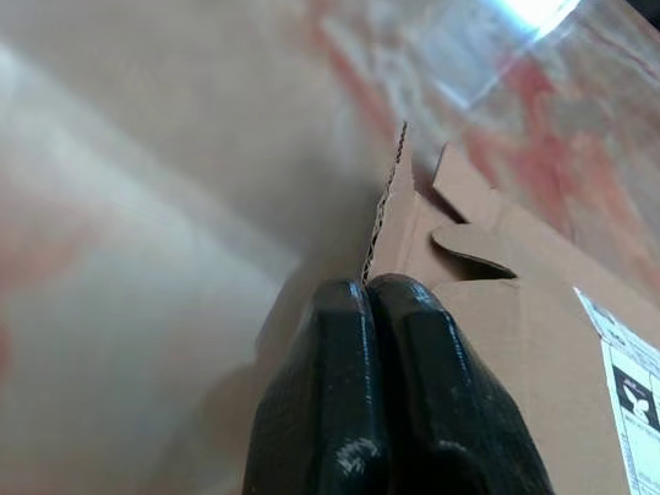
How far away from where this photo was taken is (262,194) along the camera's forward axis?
0.145 m

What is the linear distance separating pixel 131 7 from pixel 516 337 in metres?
0.160

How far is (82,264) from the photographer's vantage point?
109 mm

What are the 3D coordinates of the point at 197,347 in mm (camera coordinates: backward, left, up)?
(-112, 30, -22)

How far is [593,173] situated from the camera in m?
0.270

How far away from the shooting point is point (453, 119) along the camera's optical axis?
0.725 feet

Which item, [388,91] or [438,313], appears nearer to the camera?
[438,313]

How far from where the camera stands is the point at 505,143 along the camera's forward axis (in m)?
0.234

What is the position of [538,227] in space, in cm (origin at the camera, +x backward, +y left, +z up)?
(-21.0, -8.8, 0.9)

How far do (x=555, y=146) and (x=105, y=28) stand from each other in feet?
0.714

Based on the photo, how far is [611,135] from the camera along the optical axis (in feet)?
1.028

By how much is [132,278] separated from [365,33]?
16.0 centimetres

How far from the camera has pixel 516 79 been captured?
28.2cm

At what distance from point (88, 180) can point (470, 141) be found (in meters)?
0.158

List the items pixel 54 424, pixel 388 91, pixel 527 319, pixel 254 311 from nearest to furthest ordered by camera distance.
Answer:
1. pixel 54 424
2. pixel 254 311
3. pixel 527 319
4. pixel 388 91

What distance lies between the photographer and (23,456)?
87 millimetres

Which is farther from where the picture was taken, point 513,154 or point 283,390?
point 513,154

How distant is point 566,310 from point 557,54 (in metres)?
0.238

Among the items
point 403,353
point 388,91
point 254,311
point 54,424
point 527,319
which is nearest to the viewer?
point 403,353

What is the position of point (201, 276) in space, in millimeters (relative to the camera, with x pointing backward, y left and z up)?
(-122, 31, -7)

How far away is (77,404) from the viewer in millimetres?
95

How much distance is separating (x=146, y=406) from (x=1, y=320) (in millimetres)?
32

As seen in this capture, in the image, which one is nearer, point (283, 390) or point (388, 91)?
point (283, 390)
